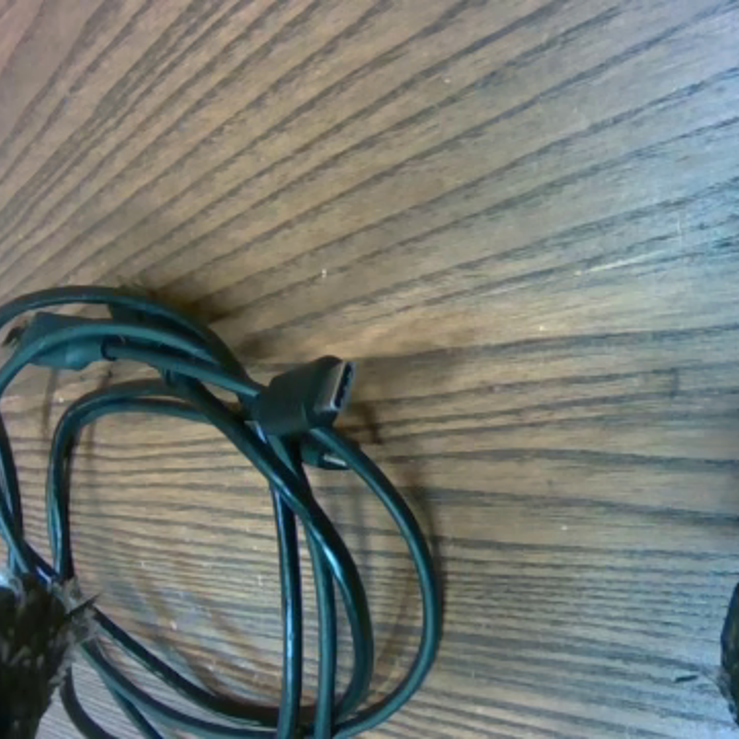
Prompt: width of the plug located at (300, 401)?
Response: 0.013m.

